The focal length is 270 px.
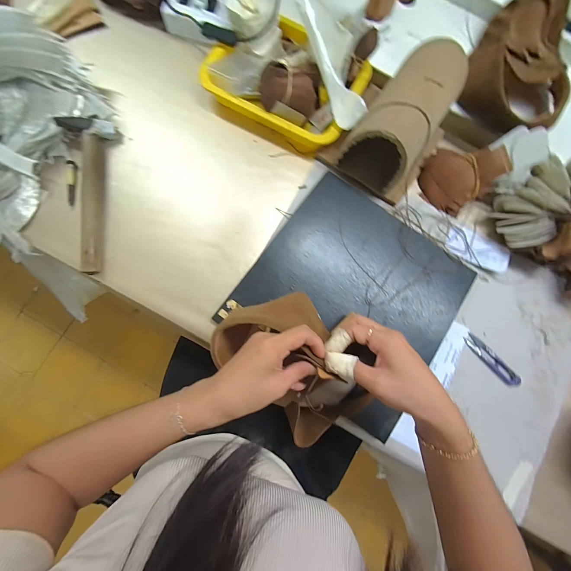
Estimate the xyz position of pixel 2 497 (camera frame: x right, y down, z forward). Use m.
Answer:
(-0.234, 0.175, 0.222)

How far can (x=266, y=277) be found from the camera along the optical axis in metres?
0.414

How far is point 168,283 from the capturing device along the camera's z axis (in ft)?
1.416

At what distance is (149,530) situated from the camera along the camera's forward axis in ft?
0.610

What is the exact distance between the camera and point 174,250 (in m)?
0.438

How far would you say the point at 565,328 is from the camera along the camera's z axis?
44.2cm

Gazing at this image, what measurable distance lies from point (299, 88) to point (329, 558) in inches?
21.98

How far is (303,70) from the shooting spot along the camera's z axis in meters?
0.429

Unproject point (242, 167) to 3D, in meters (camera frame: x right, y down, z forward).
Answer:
(-0.075, -0.209, 0.473)

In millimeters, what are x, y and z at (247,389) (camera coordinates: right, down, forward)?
(-35, 96, 248)

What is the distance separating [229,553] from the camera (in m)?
0.185

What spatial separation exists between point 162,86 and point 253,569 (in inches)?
26.08

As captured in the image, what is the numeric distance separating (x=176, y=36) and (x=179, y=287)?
18.85 inches

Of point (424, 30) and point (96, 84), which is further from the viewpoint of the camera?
point (424, 30)

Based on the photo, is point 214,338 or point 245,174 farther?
point 245,174

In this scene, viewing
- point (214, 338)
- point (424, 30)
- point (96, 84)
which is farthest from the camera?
point (424, 30)

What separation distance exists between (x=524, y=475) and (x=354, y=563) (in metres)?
0.359

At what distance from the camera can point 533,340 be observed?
0.440 m

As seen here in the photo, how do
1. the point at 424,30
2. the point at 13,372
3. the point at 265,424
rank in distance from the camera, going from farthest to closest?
the point at 13,372, the point at 424,30, the point at 265,424

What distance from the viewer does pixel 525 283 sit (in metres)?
0.450

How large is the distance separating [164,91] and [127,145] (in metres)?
0.123

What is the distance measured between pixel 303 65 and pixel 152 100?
10.66 inches

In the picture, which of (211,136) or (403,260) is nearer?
(403,260)
